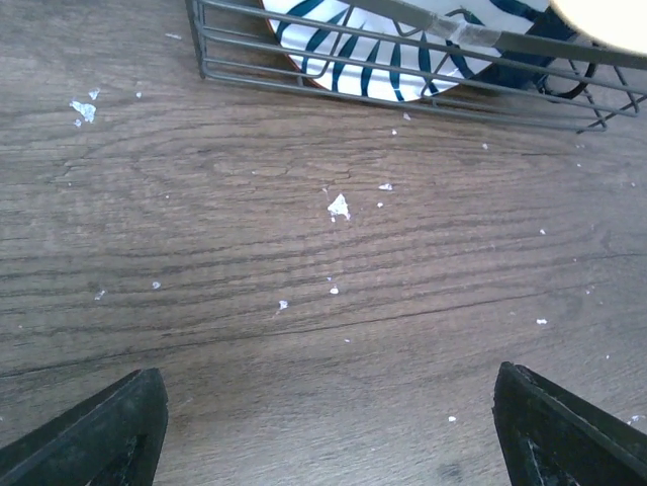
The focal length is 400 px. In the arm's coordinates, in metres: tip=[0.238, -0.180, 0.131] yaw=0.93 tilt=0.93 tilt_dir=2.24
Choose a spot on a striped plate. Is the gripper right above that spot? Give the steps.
Striped plate: at (306, 37)
Where the gripper would land: (250, 414)
Error right in the image ≈ 0.010 m
Error up in the image ≈ 0.224 m
Image right, in the arm's axes = (cos(yaw), sin(yaw)) = (cos(0.93), sin(0.93)) = (0.598, 0.802)
Image up, in the arm's axes = (-sin(yaw), cos(yaw)) = (-0.802, 0.598)
Move = error right × image right + error up × image up = 0.010 × (0.598, 0.802) + 0.224 × (-0.802, 0.598) = (-0.174, 0.142) m
Goal = tip + move = (0.238, -0.180) + (-0.174, 0.142) = (0.064, -0.038) m
Length of the move = √((-0.174)² + 0.142²) = 0.225 m
Lined up (within 0.02 m)? 0.225 ≥ 0.02, so no
